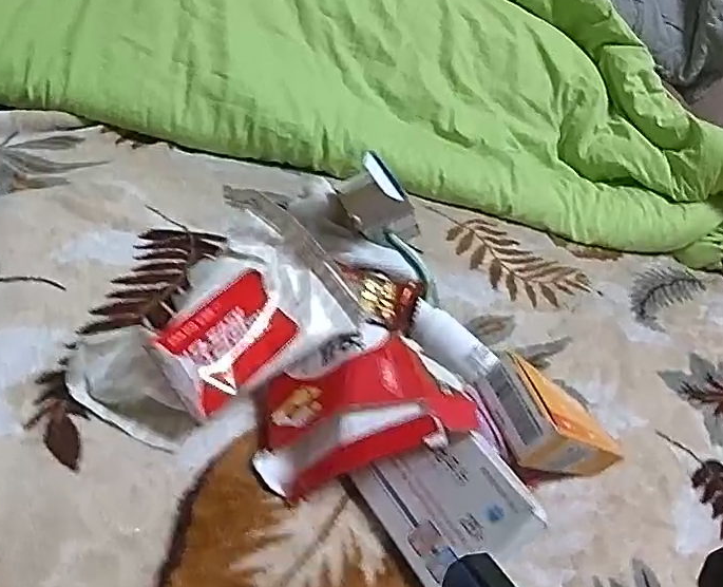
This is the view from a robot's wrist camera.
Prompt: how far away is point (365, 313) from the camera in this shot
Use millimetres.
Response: 301 mm

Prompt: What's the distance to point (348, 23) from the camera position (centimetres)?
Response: 65.5 cm

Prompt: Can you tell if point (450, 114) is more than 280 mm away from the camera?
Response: yes

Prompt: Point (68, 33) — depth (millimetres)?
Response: 521 mm

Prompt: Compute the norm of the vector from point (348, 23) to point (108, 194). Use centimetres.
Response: 36.5 cm

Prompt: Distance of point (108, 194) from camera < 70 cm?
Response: yes

